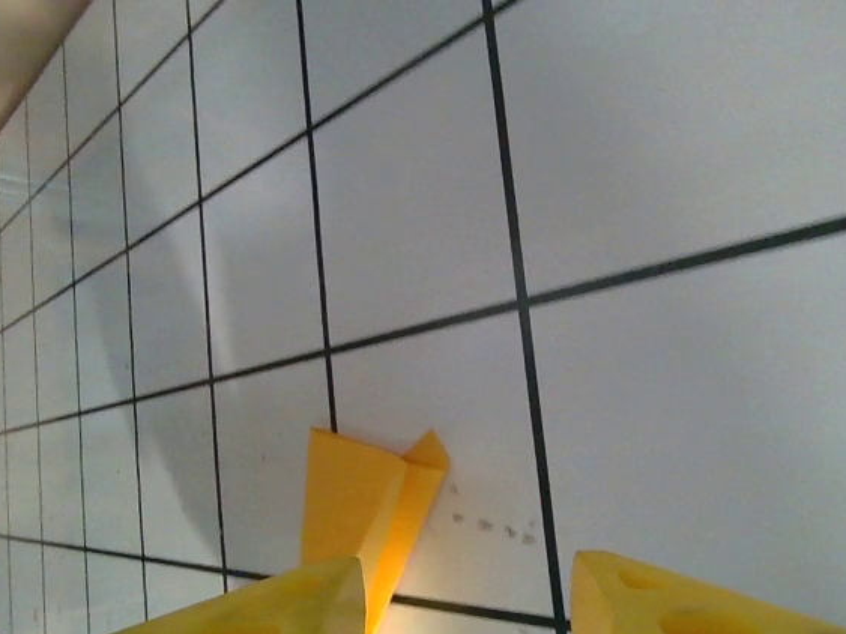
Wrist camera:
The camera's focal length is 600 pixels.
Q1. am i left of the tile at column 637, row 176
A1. yes

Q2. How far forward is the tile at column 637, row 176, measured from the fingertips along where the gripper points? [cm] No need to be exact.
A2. ~11 cm

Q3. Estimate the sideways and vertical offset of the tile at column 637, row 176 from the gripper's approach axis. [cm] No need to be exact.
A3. right: 5 cm and up: 5 cm

